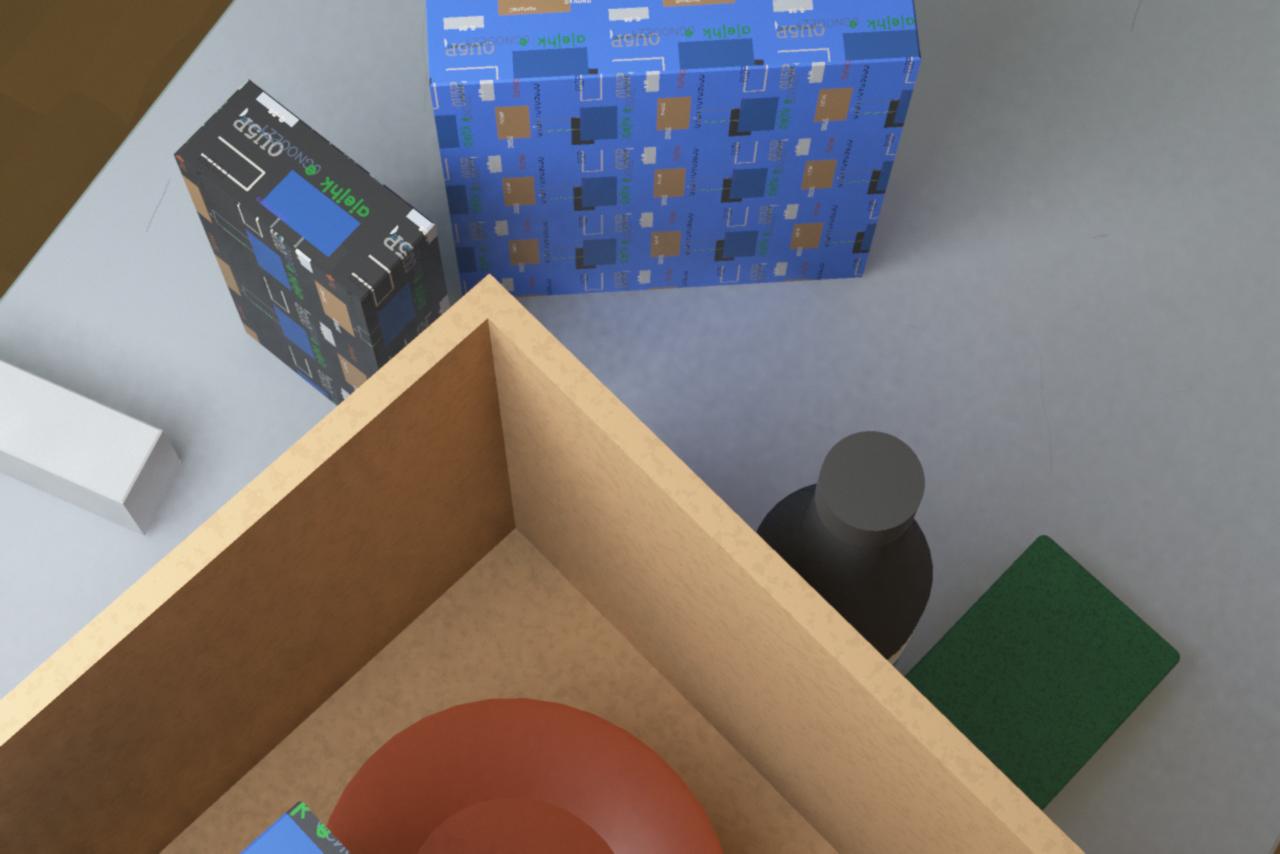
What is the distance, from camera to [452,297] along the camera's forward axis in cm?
91.1

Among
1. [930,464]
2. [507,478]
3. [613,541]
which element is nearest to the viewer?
[613,541]

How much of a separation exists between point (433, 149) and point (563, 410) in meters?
0.282

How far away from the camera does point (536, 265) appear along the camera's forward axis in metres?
0.881

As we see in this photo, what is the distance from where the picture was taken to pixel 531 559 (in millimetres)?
872

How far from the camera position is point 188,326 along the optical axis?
905mm

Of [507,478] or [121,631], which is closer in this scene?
[121,631]

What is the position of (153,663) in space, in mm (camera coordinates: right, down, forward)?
(-145, 70, 673)

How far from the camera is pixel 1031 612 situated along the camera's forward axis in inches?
33.20

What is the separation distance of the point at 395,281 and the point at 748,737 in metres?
0.210

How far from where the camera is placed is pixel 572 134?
777mm

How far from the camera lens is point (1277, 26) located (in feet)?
3.139

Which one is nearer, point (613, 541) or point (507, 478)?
point (613, 541)

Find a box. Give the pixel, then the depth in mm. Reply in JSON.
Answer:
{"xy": [666, 138], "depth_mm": 785}

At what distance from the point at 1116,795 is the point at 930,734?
0.797 feet

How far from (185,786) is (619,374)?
9.32 inches

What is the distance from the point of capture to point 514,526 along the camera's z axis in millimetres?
873

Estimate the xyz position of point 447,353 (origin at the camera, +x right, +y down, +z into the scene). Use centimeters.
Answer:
(-5.7, -2.2, 66.7)
